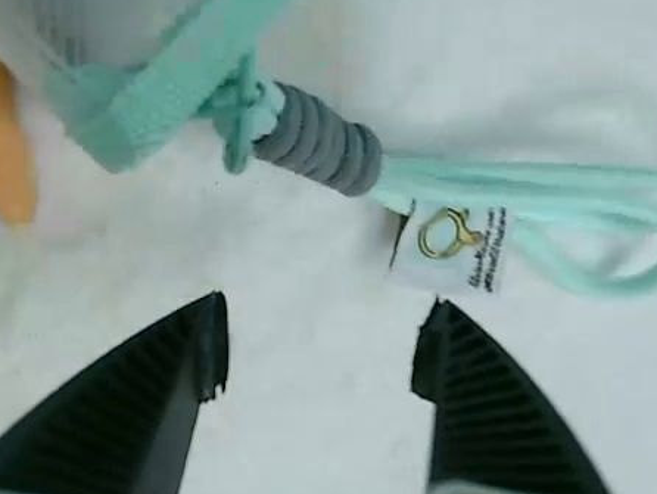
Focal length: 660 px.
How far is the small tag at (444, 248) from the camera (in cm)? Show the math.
Real span ≈ 2.9 cm
Endpoints: (396, 244), (504, 253)
Span in the image = sqrt((504 - 396)^2 + (253 - 244)^2) = 108 px
Distance = focal length * real span / span in the image = 660 * 2.9 / 108 = 17.7 cm
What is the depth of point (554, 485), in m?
0.080
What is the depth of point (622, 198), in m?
0.177
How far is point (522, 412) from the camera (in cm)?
9.4
